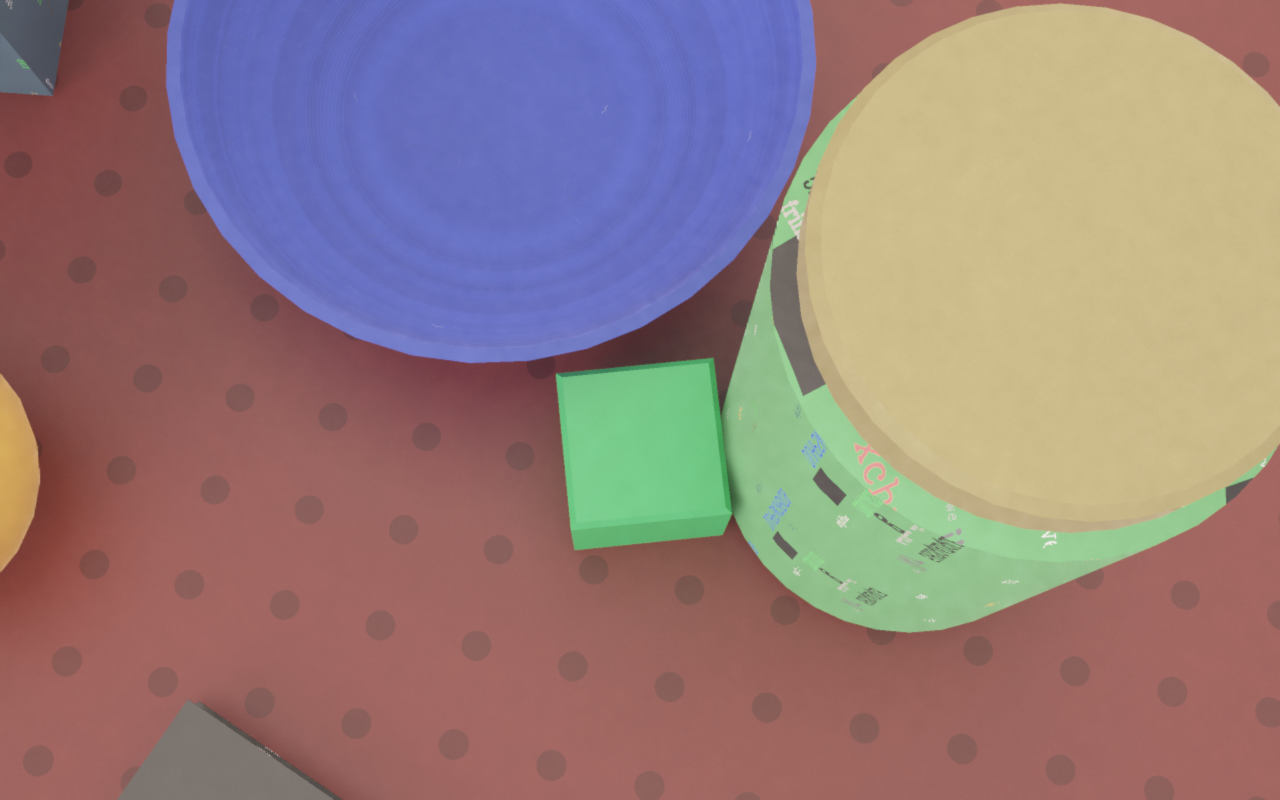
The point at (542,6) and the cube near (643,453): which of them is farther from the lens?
The point at (542,6)
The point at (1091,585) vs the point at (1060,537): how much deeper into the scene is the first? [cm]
13.5cm
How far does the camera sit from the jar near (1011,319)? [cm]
23.1cm
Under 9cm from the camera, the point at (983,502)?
No
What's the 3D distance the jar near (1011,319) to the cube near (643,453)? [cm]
12.9cm
